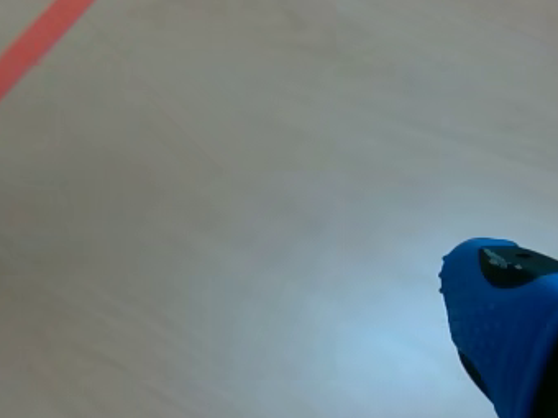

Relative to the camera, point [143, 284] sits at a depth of 31 centimeters.
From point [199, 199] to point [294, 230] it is 5 centimeters.
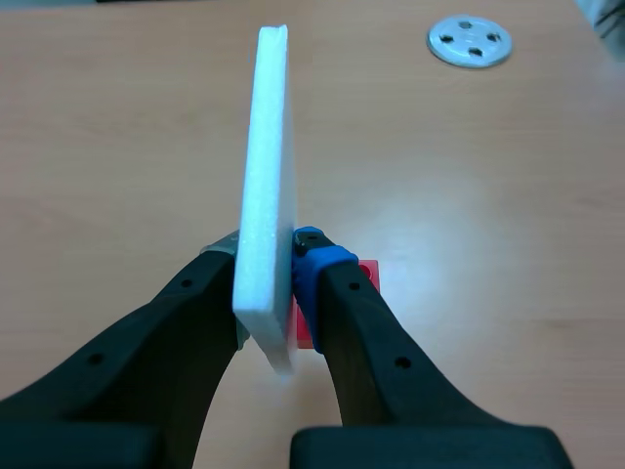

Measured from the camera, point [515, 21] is 39 centimeters away.
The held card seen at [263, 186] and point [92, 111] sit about 32 centimeters from each other.
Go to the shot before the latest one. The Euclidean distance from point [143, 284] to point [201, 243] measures 4 centimeters.
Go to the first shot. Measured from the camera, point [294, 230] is 34 centimeters away.
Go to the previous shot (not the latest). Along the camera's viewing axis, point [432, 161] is 37 centimeters out.
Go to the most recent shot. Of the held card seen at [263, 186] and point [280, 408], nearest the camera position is the held card seen at [263, 186].
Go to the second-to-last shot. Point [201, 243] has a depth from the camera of 33 centimeters.
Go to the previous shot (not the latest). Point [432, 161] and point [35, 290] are 22 centimeters apart.
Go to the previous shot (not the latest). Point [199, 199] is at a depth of 34 centimeters.
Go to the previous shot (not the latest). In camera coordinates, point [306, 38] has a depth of 40 centimeters.
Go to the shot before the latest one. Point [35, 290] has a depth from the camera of 30 centimeters.
